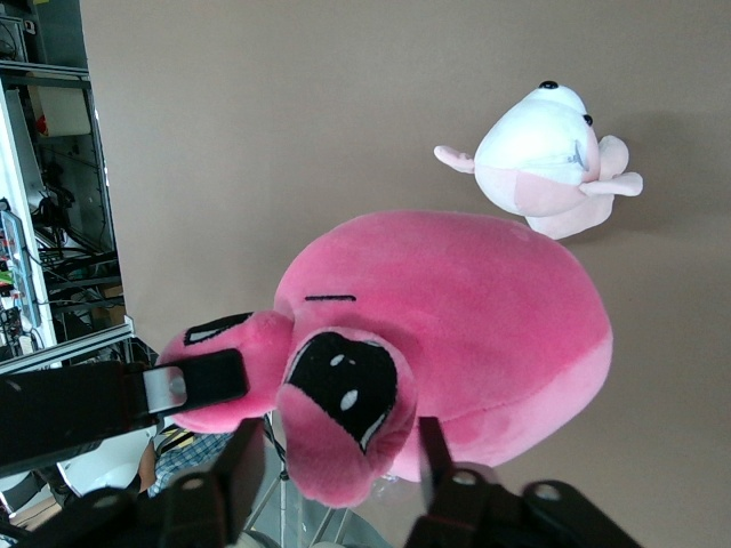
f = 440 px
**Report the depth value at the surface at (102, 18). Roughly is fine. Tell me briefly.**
The range from the camera to the surface at (102, 18) is 1.09 metres.

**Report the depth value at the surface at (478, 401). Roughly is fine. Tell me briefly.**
The range from the camera to the surface at (478, 401) is 0.17 metres.

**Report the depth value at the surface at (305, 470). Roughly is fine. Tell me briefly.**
The range from the camera to the surface at (305, 470) is 0.13 metres.

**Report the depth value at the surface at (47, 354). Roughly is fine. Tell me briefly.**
The range from the camera to the surface at (47, 354) is 1.30 metres.

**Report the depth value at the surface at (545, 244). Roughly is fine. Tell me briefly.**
The range from the camera to the surface at (545, 244) is 0.20 metres.

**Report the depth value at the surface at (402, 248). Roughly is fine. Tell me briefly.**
The range from the camera to the surface at (402, 248) is 0.19 metres.

